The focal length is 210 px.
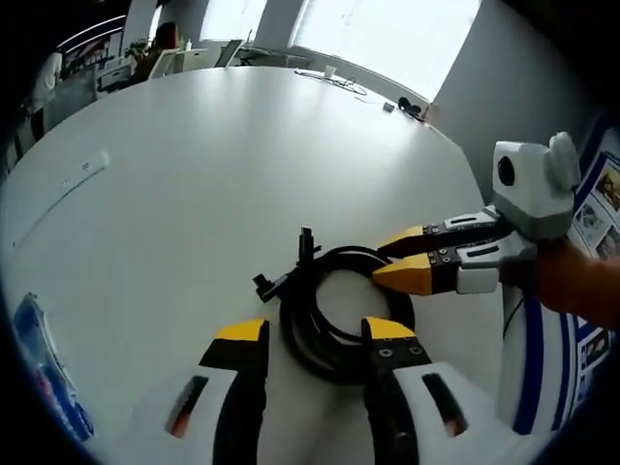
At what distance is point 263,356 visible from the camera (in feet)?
0.26

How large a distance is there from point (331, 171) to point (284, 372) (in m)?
0.24

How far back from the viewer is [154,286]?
11.3cm

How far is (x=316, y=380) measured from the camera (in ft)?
0.37

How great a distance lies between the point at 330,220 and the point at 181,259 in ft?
0.48

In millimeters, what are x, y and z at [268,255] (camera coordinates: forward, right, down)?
(164, -38, 20)

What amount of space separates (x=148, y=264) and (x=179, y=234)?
39 mm

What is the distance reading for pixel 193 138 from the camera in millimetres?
234

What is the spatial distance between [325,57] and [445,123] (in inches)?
55.96

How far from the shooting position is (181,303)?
0.377 feet

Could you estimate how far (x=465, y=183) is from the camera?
1.679 feet

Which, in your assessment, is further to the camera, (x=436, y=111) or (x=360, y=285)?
(x=436, y=111)

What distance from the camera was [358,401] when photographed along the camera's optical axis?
106mm

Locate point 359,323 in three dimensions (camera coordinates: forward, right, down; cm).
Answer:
(14.8, 3.5, 7.3)

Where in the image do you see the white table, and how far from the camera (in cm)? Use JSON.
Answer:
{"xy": [195, 175], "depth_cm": 19.2}

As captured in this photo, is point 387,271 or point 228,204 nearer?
point 387,271

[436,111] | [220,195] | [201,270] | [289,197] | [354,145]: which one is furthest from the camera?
[436,111]

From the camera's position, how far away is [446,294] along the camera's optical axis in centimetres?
19.5
